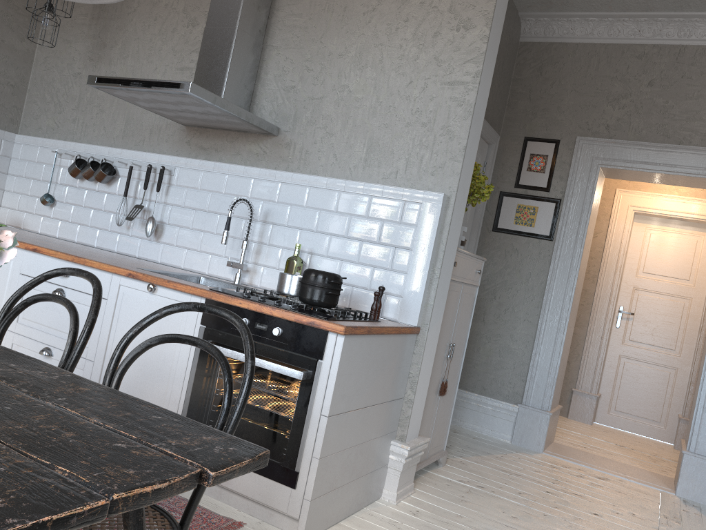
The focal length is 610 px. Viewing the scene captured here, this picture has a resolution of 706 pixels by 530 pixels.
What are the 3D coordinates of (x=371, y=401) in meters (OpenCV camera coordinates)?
(-0.04, 0.60, 2.66)

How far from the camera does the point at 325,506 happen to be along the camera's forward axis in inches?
96.5

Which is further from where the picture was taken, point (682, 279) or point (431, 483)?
point (682, 279)

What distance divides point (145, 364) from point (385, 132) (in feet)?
5.34

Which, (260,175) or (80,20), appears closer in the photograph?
(260,175)

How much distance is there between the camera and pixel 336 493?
8.27 ft

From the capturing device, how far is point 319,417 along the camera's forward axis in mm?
2344

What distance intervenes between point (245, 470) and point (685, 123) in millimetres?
4357

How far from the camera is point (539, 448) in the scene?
4.56 m

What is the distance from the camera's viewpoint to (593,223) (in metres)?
4.83

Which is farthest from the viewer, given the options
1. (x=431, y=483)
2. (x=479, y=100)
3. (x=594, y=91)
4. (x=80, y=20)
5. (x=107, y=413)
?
(x=594, y=91)

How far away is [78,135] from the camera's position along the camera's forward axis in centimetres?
420

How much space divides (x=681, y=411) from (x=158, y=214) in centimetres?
515

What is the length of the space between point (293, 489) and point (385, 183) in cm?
156

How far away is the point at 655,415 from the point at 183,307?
5726mm

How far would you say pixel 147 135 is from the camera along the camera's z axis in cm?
393

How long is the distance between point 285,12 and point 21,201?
2.37 meters

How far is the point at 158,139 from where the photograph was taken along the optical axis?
3.88m

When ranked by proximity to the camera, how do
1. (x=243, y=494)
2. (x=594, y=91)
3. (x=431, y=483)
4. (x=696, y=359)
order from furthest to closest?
(x=696, y=359), (x=594, y=91), (x=431, y=483), (x=243, y=494)

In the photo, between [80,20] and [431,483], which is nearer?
[431,483]

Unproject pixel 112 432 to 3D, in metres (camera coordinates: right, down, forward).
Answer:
(-0.45, 0.28, 1.03)

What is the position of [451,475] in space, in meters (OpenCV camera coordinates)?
(0.42, 1.23, 3.56)

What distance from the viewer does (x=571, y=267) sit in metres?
4.61
